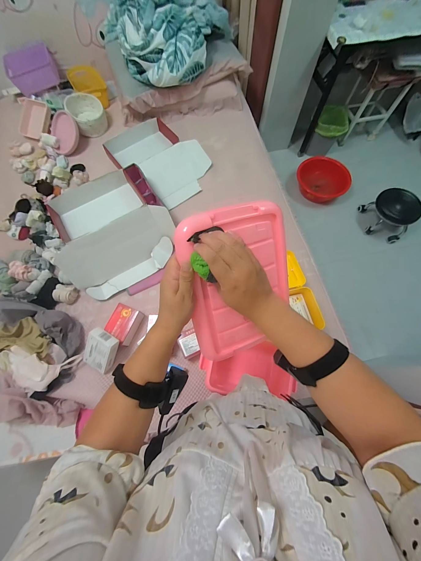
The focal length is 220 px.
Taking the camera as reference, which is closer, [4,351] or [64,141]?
[4,351]

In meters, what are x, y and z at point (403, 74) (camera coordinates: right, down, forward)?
(1.310, -1.398, 1.523)

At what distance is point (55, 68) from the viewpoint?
1.36 metres

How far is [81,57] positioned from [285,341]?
6.796 feet

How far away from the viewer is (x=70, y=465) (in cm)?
26.5

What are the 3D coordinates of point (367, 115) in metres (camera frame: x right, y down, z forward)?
(1.395, -1.460, 1.990)

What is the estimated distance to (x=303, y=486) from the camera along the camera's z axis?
0.728ft

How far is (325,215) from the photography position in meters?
1.80

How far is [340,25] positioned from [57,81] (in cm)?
167.2

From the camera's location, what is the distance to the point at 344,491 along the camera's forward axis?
0.726ft

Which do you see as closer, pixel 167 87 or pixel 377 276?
pixel 167 87

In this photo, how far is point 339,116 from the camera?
1743mm

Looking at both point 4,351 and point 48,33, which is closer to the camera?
point 4,351

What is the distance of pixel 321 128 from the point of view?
67.09 inches

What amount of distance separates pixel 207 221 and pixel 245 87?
5.871 ft

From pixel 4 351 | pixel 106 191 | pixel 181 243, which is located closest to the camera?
pixel 181 243

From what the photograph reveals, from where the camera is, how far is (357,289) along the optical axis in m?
1.65

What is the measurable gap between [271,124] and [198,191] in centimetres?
107.7

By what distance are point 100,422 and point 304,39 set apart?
196.5 cm

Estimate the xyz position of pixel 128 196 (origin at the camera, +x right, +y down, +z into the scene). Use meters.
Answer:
(-0.381, -0.389, 1.045)

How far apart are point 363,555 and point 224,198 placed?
1.17 meters

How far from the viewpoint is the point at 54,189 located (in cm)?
116.0

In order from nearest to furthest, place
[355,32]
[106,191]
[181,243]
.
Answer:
1. [181,243]
2. [106,191]
3. [355,32]
